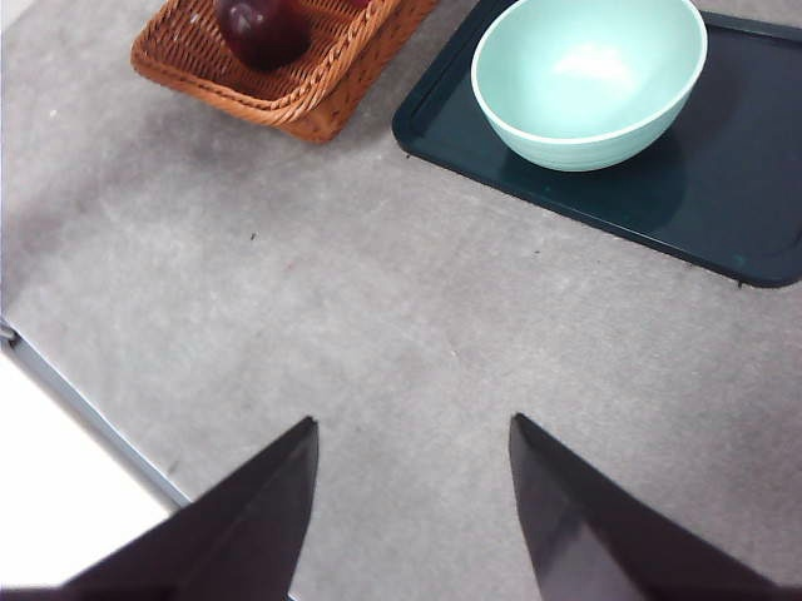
Question: Is the claw hovering to the left of the plum? (yes/no)
Answer: no

Question: Answer right or left: which side of the gripper is the tray at (739, 238) on in the image?
Answer: right

Question: Is rightward gripper motion going to take it toward the basket at (312, 88)? (yes/no)
Answer: no

Question: As the frame is displayed, does the tray at (739, 238) sit down or up from the plum?
Answer: down

Question: Against the bowl at (587, 75), is the plum positioned right or left in this shot?
Answer: left

